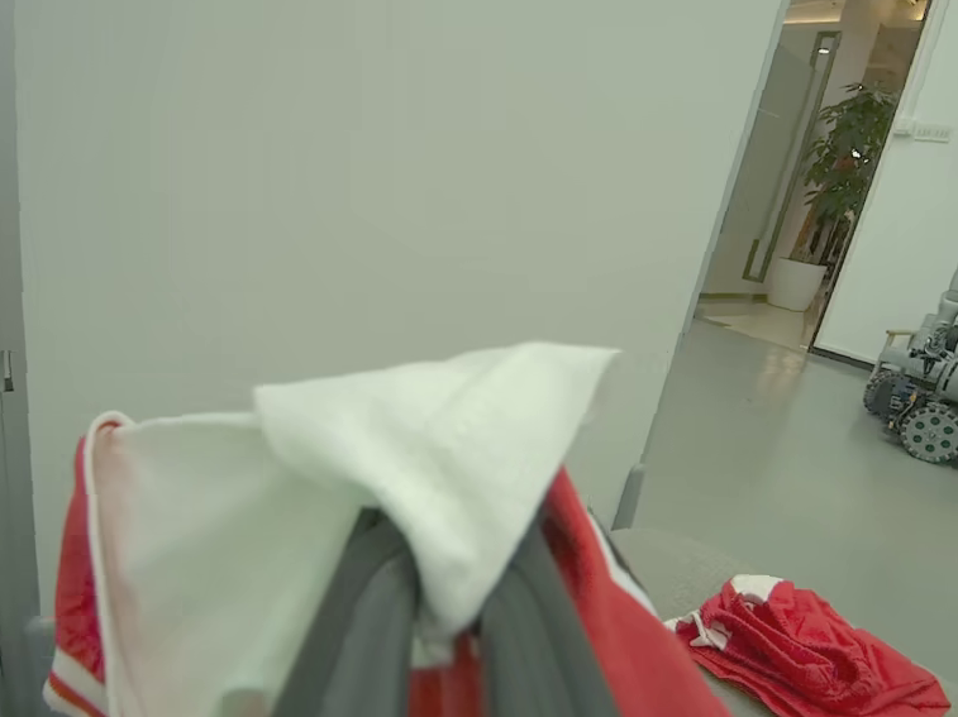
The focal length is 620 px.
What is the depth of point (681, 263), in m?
1.016
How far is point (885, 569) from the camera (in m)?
1.548
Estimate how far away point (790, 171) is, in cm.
425.2
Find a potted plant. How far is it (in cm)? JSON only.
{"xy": [844, 153], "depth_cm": 387.5}
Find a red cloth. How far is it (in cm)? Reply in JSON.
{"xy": [821, 672], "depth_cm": 42.2}
